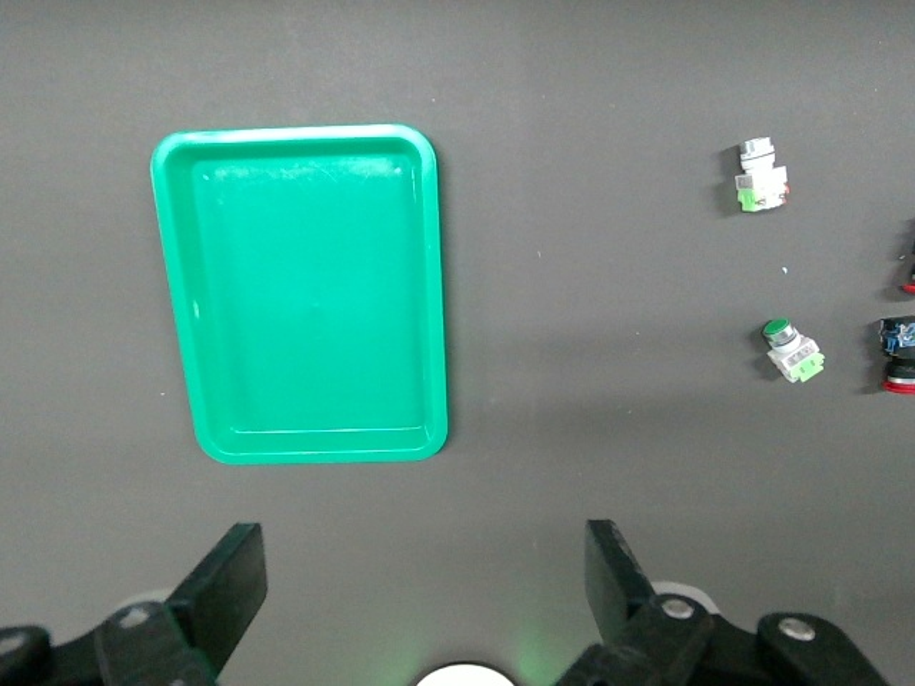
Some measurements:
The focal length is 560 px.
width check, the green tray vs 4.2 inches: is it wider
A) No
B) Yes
B
